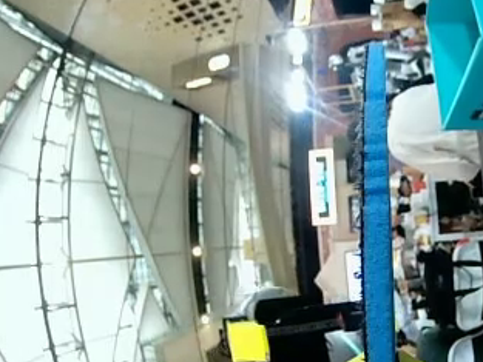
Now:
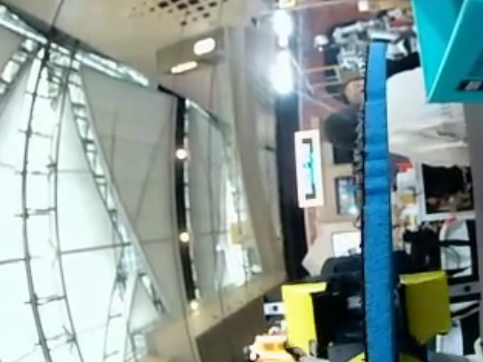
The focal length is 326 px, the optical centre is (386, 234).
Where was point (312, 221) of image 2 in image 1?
[325, 239]
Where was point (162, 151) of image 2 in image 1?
[177, 165]
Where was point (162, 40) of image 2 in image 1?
[178, 55]
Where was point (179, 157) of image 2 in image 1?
[193, 172]
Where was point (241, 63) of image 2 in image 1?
[256, 81]
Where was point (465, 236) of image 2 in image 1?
[477, 257]
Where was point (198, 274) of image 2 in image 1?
[209, 289]
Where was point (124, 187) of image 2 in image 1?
[137, 199]
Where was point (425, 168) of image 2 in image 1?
[437, 187]
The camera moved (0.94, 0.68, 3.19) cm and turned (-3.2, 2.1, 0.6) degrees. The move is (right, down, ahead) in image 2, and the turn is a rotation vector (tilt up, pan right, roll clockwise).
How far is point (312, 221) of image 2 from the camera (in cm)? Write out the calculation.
In image 1: (325, 239)
Lens distortion: small
Without the rotation = (325, 239) rotated by (3.2, -2.1, -0.6) degrees = (312, 221)
Parallax in x = 312 - 312 = 0 px, too small to triangulate
Depth by eye ≈ 606.7 cm
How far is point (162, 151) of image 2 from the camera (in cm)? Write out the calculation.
In image 1: (177, 165)
Lens distortion: too large to triangulate
Depth by eye ≈ 461.7 cm
